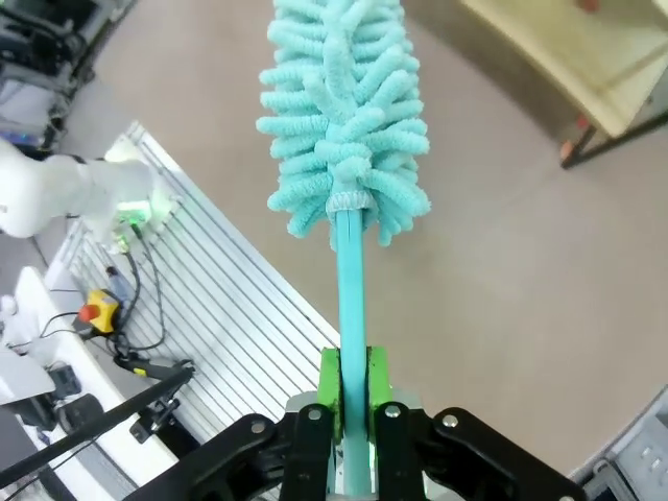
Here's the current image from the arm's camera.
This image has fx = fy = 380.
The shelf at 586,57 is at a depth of 282mm.
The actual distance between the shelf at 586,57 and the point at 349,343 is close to 380mm.
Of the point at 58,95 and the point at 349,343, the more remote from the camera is the point at 58,95.
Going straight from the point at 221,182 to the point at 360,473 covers 508mm.
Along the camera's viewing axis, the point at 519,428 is 490mm out.
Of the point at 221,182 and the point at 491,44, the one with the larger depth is the point at 221,182.
